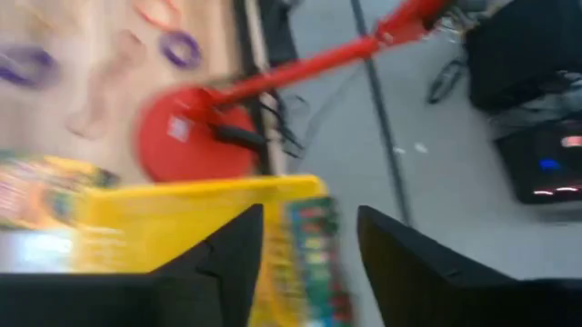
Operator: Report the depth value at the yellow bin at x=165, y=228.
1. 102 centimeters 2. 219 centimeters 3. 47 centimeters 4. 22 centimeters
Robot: 4. 22 centimeters
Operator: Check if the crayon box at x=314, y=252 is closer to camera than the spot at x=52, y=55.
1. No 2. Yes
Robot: 2. Yes
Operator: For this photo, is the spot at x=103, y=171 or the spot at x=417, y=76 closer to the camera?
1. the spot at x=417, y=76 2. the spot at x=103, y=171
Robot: 2. the spot at x=103, y=171
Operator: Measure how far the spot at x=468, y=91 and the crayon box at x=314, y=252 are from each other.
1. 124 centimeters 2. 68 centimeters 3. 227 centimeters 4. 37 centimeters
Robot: 3. 227 centimeters
